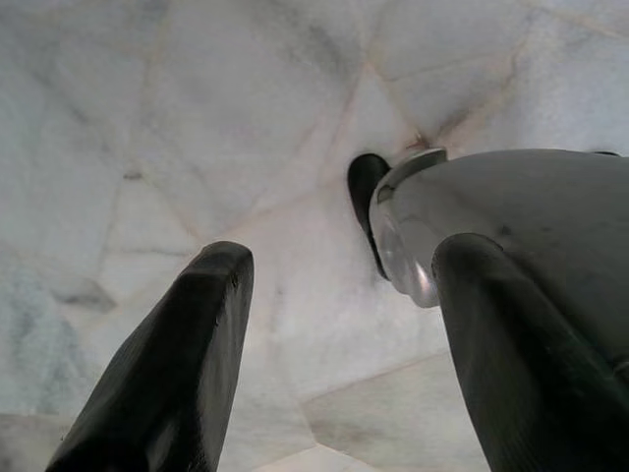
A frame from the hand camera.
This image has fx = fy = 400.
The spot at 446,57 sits 0.55 m from the camera.
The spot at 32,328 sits 0.71 m from the camera.
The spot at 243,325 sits 0.09 m from the camera.
